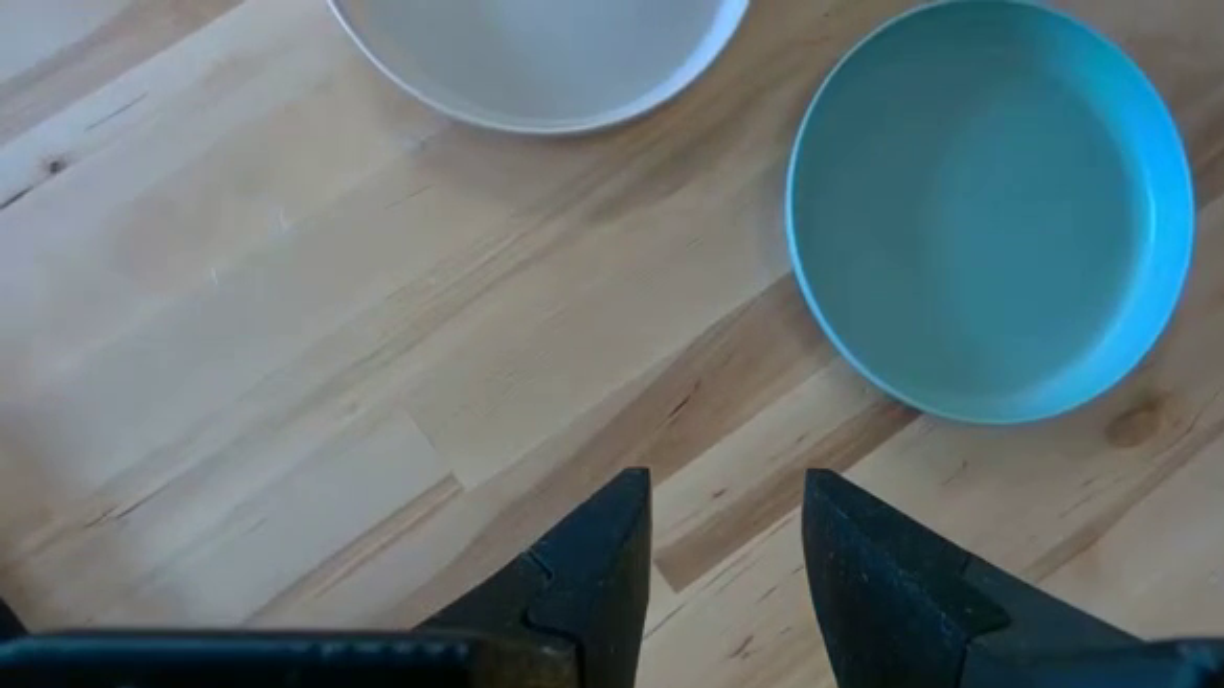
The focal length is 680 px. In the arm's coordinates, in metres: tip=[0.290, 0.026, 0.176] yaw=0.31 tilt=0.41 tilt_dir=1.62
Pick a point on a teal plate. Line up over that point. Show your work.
Teal plate: pixel (992, 191)
Where the gripper would land: (651, 445)
Error right in the image ~ 0.158 m
Error up in the image ~ 0.117 m
Image right, in the arm's axes = (cos(yaw), sin(yaw)) = (cos(0.31), sin(0.31)) = (0.952, 0.305)
Image up, in the arm's axes = (-sin(yaw), cos(yaw)) = (-0.305, 0.952)
Move = error right * image right + error up * image up = 0.158 * (0.952, 0.305) + 0.117 * (-0.305, 0.952) = (0.115, 0.160) m
Target = tip + move = (0.290, 0.026) + (0.115, 0.160) = (0.405, 0.186) m
Distance to move = sqrt(0.115**2 + 0.160**2) = 0.197 m
Lined up before moving (within 0.02 m)? 0.197 >= 0.02, so no
